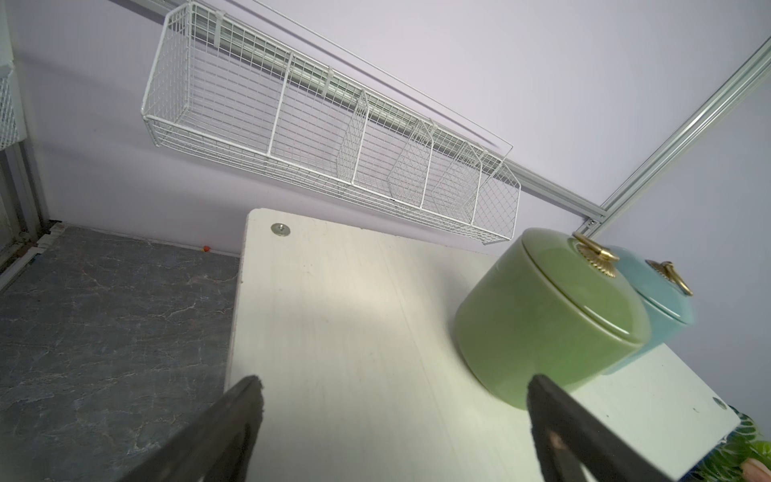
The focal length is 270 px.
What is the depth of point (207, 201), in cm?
51.4
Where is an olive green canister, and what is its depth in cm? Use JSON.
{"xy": [551, 313], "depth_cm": 13.2}
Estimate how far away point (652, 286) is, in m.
0.190
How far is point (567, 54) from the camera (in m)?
0.484
